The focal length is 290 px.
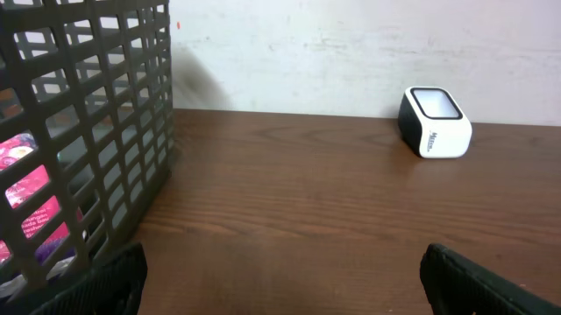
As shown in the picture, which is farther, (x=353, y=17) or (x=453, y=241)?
(x=353, y=17)

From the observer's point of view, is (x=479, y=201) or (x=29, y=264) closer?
(x=29, y=264)

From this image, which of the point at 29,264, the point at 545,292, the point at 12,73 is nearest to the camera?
the point at 12,73

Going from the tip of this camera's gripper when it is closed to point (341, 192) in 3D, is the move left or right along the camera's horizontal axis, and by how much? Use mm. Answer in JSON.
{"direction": "right", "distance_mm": 81}

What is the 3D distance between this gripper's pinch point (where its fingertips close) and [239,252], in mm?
216

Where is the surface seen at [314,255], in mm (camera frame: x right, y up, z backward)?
(33, -103, -298)

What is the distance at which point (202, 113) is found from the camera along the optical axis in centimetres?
57.8

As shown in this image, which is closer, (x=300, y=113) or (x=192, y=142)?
(x=192, y=142)

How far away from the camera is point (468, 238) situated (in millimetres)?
329

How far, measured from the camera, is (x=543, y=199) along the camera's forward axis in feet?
1.313

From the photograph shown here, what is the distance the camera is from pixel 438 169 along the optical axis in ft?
1.481

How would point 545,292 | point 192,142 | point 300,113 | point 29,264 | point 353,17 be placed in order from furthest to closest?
point 300,113
point 353,17
point 192,142
point 545,292
point 29,264

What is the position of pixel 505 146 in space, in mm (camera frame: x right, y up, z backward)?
(421, 21, -533)

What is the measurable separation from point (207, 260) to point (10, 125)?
0.199 m

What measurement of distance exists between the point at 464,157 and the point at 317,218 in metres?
0.313

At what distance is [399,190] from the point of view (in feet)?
1.308

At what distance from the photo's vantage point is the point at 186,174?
1.322 feet

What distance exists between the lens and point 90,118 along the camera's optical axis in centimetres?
20.0

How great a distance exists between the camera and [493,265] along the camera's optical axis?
29.9cm

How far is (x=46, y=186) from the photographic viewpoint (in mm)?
163

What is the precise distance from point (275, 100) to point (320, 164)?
22.0cm

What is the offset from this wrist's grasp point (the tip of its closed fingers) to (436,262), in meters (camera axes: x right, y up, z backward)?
(0.048, 0.002, 0.009)

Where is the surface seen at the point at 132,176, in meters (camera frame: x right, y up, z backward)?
(-0.171, -0.021, -0.322)

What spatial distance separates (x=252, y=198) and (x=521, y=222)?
34.5 centimetres

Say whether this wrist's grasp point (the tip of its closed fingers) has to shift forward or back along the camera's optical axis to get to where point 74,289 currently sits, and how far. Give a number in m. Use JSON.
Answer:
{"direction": "back", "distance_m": 0.031}

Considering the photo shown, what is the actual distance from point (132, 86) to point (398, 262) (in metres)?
0.317

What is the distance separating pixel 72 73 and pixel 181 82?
42.6 centimetres
